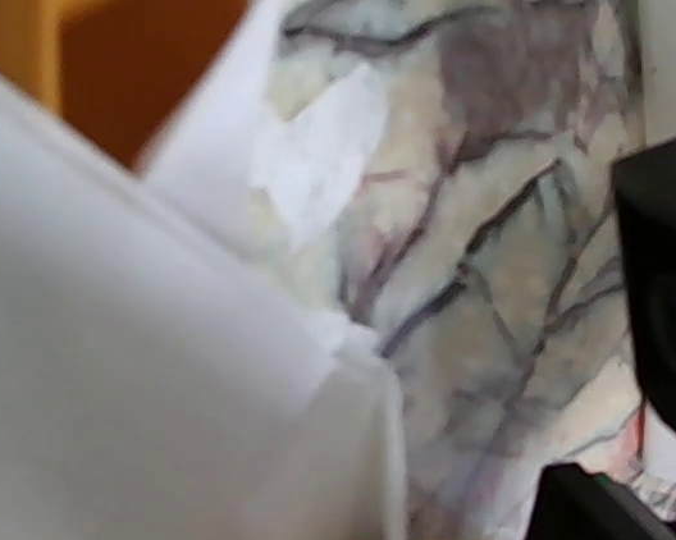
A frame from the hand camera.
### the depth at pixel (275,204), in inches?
around 4.7 in

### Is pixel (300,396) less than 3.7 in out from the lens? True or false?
true

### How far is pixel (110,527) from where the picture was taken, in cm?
around 6.4 cm

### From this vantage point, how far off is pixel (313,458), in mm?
around 78 mm

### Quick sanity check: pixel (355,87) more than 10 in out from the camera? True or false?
false

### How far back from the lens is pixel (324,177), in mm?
around 129 mm

